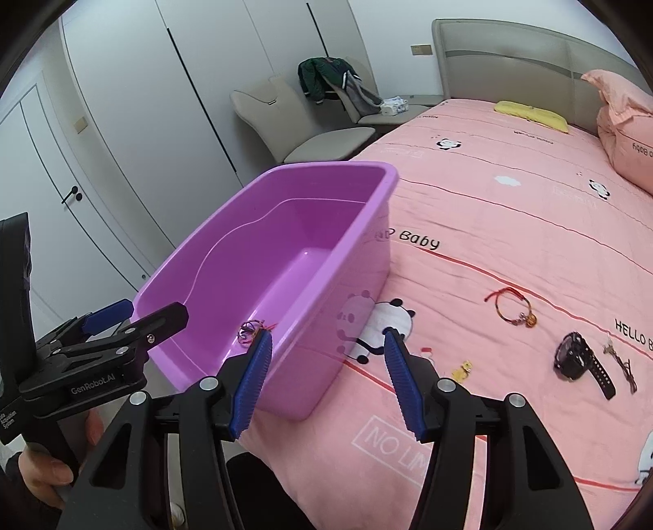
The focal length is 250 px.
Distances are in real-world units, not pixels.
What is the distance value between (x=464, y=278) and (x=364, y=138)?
96.5cm

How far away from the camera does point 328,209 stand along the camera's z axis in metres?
0.428

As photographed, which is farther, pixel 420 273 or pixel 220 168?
pixel 220 168

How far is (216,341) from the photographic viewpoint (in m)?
0.388

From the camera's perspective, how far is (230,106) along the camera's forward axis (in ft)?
3.380

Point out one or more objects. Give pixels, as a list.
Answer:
- red bracelet (513, 312)

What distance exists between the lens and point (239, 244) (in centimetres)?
40.3

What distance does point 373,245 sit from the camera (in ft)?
1.012

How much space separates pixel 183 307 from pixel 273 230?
32.9 centimetres

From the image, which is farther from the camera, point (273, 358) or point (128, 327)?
point (273, 358)

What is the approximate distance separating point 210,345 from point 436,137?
1004 millimetres

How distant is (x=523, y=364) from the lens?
24.8 cm

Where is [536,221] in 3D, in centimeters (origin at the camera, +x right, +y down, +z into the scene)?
(46.2, -12.5, 40.4)

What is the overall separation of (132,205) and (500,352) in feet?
6.308

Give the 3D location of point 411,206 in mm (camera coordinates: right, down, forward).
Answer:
(191, -165, 539)

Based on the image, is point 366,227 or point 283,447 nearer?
point 366,227

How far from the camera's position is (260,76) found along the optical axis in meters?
1.056

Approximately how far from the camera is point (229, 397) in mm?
74
